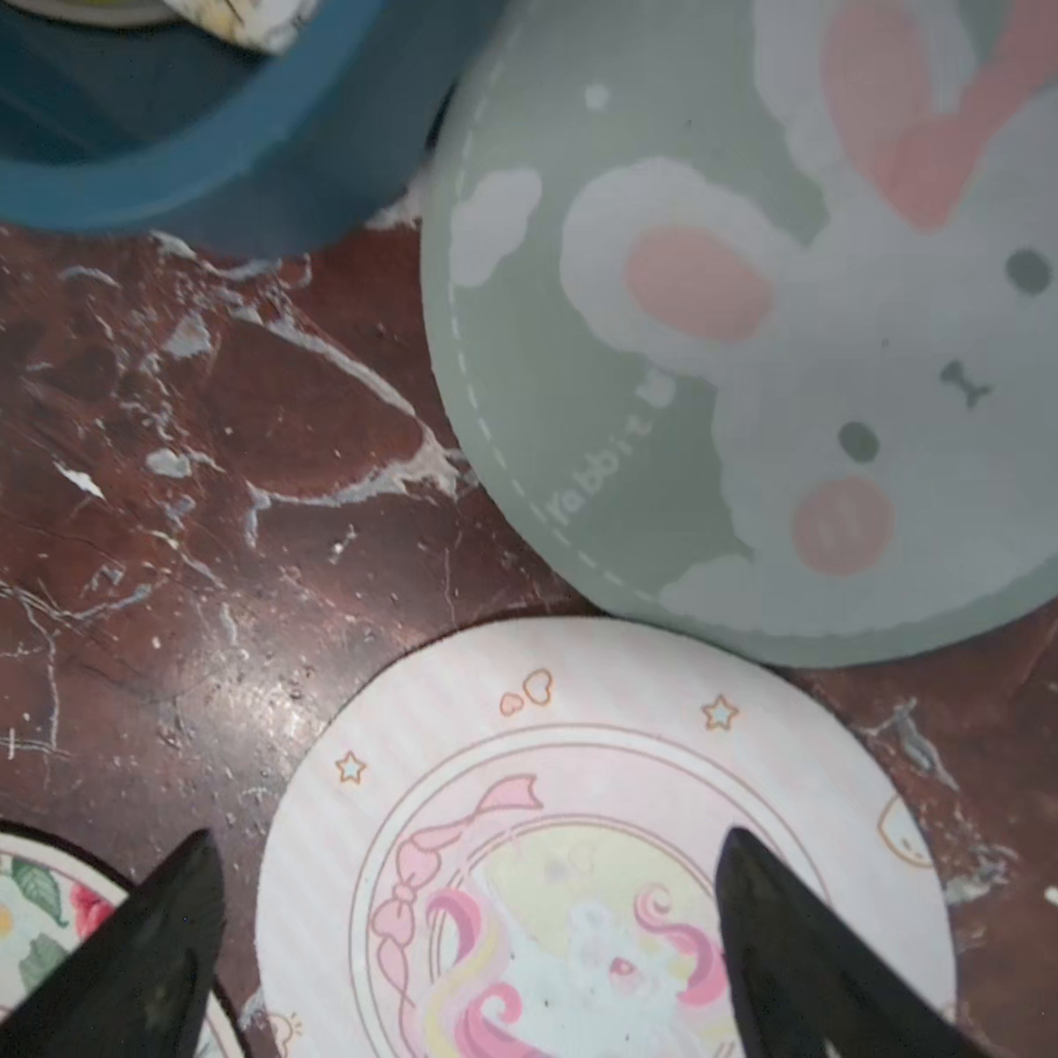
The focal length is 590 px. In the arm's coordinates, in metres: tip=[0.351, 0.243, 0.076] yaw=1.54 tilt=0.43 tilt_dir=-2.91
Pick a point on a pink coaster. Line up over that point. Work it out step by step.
Pink coaster: at (593, 732)
Spot straight below the gripper: (494, 718)
Gap right in the image ≈ 0.025 m
Gap up in the image ≈ -0.001 m
Image right, in the arm's axes = (cos(yaw), sin(yaw)) = (cos(1.54), sin(1.54)) = (0.031, 1.000)
Image up, in the arm's axes = (-sin(yaw), cos(yaw)) = (-1.000, 0.031)
Move = gap right * image right + gap up * image up = 0.025 * (0.031, 1.000) + (-0.001) * (-1.000, 0.031) = (0.002, 0.025) m
Goal = tip + move = (0.351, 0.243) + (0.002, 0.025) = (0.353, 0.268) m
Distance to move = sqrt(0.002^2 + 0.025^2) = 0.025 m
Lined up to begin with (within 0.02 m)? 0.025 >= 0.02, so no
